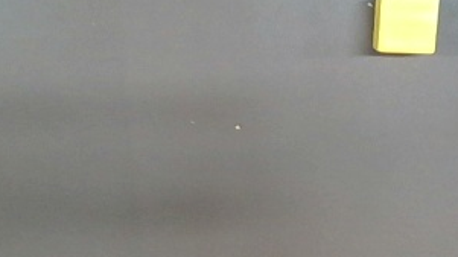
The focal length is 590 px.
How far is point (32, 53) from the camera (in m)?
0.577
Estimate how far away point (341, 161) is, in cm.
59.1
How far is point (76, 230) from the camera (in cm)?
62.4
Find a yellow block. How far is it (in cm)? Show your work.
Location: (407, 19)
Endpoints: (375, 22), (436, 26)
Span in pixels = sqrt((436 - 375)^2 + (26 - 22)^2) = 61 px
Actual span: about 5.3 cm
Depth = focal length * actual span / span in pixels = 590 * 5.3 / 61 = 51.3 cm
